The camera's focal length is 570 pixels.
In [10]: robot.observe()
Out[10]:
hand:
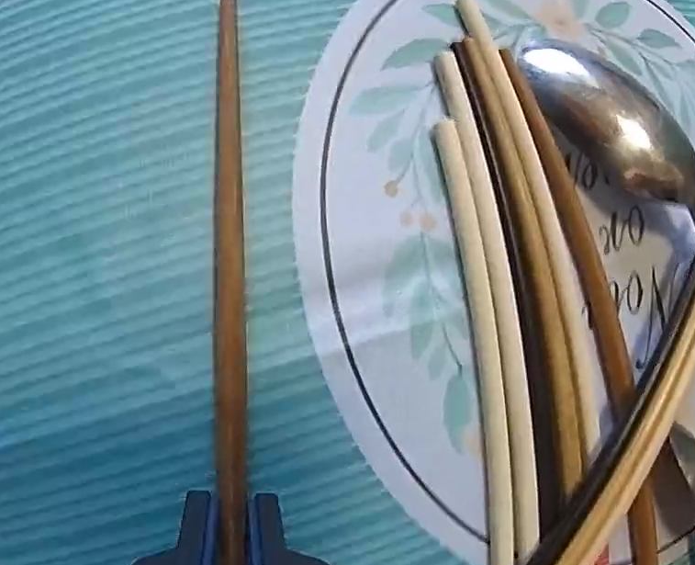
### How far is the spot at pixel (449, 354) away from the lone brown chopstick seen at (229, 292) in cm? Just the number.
5.8

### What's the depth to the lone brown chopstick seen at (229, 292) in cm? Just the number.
13.1

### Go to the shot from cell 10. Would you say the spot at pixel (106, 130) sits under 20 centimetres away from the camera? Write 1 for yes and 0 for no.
1

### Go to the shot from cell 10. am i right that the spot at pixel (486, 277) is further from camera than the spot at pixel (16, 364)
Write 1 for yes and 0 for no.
1

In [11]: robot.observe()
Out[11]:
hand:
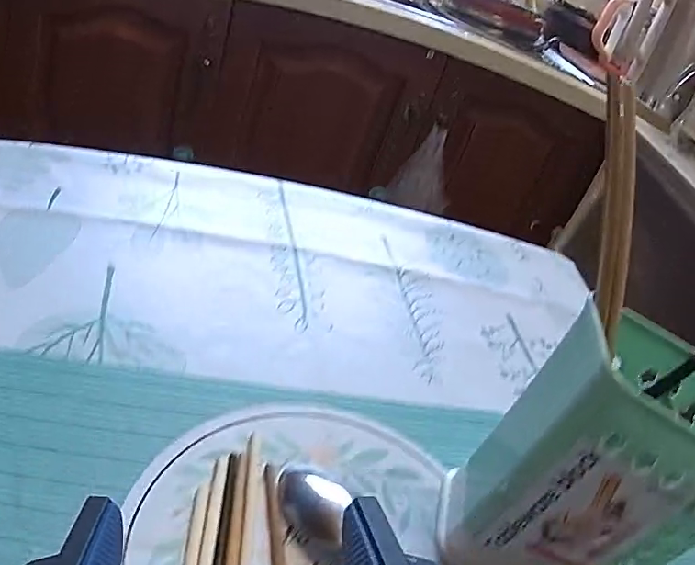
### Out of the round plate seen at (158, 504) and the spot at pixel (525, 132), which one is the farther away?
spot at pixel (525, 132)

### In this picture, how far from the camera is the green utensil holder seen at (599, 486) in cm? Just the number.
19.6

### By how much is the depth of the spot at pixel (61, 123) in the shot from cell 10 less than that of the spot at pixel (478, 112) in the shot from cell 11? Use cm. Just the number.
82.0

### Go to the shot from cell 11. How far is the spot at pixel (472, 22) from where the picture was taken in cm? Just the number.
107.5

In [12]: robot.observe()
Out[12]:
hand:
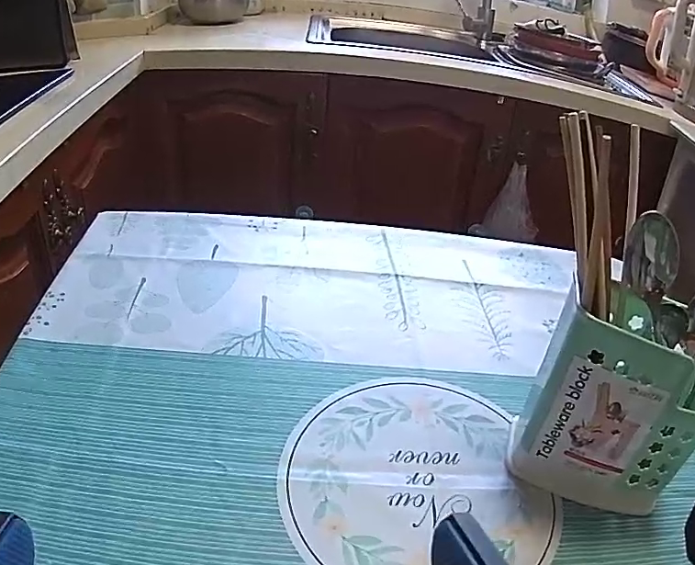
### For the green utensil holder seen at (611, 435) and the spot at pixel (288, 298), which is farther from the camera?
spot at pixel (288, 298)

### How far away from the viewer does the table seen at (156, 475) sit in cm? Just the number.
33.7

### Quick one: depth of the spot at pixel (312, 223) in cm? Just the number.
62.6

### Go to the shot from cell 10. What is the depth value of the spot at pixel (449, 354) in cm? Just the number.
14.4

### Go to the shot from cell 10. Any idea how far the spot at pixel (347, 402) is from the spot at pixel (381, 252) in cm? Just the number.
3.9

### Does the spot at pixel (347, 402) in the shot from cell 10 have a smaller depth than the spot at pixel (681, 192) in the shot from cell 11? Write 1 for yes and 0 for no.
1

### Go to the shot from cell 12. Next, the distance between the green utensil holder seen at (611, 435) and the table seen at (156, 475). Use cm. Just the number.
29.8

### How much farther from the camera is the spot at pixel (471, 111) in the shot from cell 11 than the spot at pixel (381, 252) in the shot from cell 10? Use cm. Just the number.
80.2

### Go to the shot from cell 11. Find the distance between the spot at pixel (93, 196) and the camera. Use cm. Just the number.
36.6

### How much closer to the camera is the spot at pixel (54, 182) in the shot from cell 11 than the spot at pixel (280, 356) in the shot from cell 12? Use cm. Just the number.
8.0

